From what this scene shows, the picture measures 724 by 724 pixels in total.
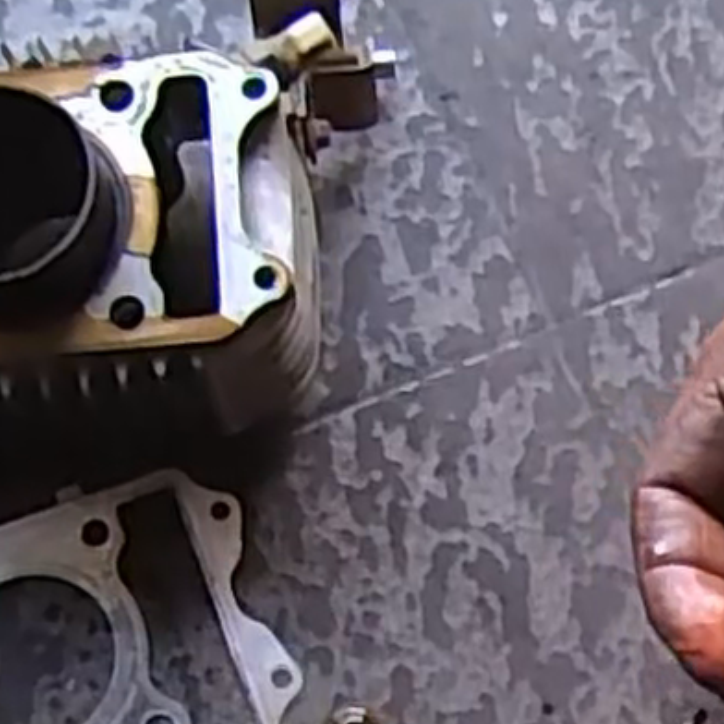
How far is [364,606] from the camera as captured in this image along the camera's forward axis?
0.426 m

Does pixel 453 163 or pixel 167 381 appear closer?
pixel 167 381

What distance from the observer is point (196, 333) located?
0.382 meters

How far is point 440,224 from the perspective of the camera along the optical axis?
0.472m

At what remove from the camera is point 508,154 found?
48.1cm

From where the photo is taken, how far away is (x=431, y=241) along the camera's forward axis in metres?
0.468

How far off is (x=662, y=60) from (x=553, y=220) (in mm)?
74

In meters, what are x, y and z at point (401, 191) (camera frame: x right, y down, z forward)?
(0.014, -0.058, 0.475)

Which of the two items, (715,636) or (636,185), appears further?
(636,185)

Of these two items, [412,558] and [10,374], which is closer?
[10,374]

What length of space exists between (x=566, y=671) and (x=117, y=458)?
0.520 ft

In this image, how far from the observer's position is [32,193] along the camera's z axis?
45.1 centimetres

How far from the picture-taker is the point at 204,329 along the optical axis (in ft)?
1.254

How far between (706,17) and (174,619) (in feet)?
0.931

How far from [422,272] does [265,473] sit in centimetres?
8.8

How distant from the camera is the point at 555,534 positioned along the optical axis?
1.429 ft

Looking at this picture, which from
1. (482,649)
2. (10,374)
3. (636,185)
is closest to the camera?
(10,374)

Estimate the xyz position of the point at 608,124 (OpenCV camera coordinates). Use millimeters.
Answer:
(86, -82, 486)

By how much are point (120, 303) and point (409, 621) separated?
13.4cm

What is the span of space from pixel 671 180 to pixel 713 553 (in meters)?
0.229

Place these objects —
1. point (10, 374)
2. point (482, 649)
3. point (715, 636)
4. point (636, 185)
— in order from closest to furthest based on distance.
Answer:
point (715, 636) → point (10, 374) → point (482, 649) → point (636, 185)

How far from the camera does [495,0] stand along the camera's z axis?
1.645 feet

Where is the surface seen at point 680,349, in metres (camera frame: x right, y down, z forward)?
(0.106, -0.004, 0.457)
